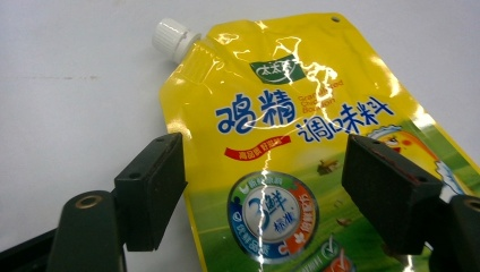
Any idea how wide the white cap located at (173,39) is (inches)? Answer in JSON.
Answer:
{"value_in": 0.9}
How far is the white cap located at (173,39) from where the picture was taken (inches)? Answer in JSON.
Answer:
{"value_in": 5.4}
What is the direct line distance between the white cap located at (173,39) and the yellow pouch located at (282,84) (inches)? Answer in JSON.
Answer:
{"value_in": 2.7}
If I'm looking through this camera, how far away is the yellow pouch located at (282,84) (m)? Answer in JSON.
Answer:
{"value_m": 0.151}
